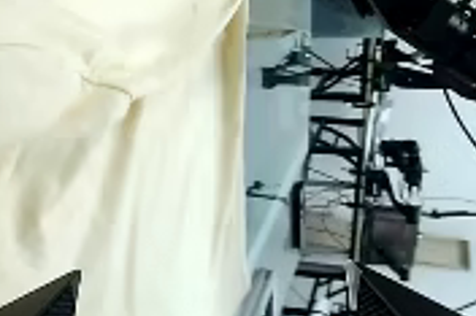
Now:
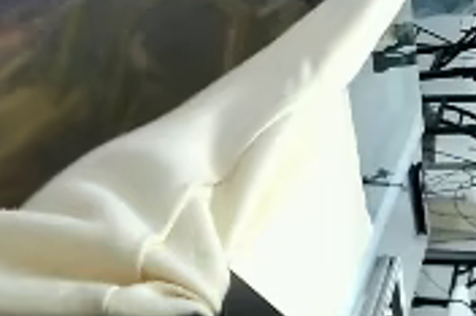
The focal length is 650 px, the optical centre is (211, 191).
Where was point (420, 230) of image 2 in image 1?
[295, 245]
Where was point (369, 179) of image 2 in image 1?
[252, 190]
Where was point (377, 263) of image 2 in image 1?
[254, 276]
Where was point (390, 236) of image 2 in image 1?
[270, 249]
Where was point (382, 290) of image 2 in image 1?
[257, 302]
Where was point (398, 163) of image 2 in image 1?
[284, 178]
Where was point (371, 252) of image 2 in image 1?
[251, 265]
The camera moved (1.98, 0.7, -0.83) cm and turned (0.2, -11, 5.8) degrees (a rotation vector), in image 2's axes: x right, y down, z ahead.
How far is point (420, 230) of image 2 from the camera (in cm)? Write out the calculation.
Match in image 1: (295, 245)
Lens distortion: small
Corrected for the turn = (295, 245) rotated by (-0.2, 11, -5.8) degrees = (432, 234)
Parallax in x = 432 - 420 = 12 px
Pixels from centre = 432 - 211 = 221 px
Depth = (focal length × move right - pixels from centre × move ahead) / parallax = (650 × 1.98 - 221 × (-0.83)) / 12 = (1287 - (-183.43)) / 12 = 1470.43 / 12 = 122.5 cm
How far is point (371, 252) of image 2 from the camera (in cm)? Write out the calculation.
Match in image 1: (251, 265)
Lens distortion: small
Corrected for the turn = (251, 265) rotated by (-0.2, 11, -5.8) degrees = (387, 259)
Parallax in x = 387 - 371 = 16 px
Pixels from centre = 387 - 211 = 176 px
Depth = (focal length × move right - pixels from centre × move ahead) / parallax = (650 × 1.98 - 176 × (-0.83)) / 16 = (1287 - (-146.08)) / 16 = 1433.08 / 16 = 89.6 cm
